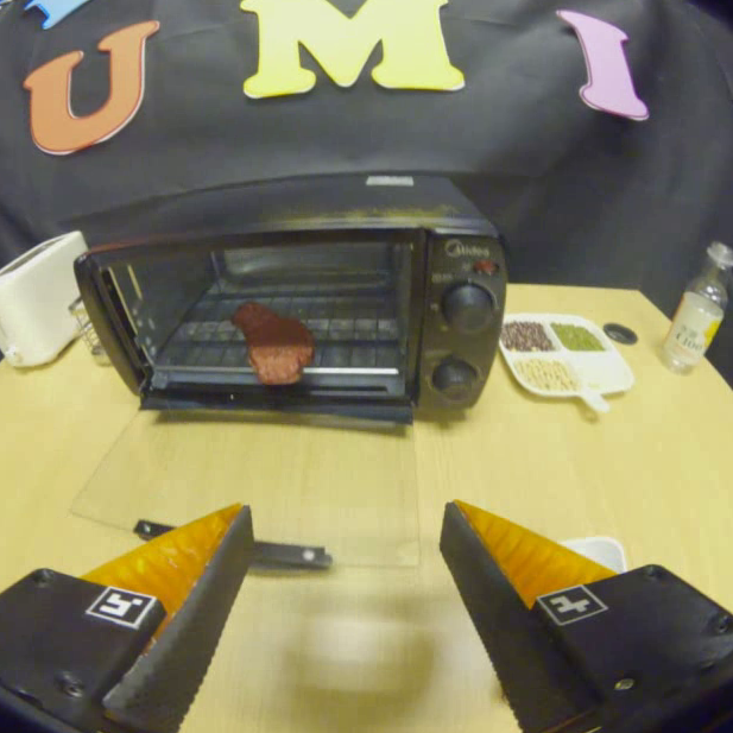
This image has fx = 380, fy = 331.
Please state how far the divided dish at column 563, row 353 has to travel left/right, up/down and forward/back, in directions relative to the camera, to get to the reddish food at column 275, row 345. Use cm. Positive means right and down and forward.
-32, -1, -6
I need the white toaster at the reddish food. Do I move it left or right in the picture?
right
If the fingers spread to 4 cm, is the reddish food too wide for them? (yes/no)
Yes.
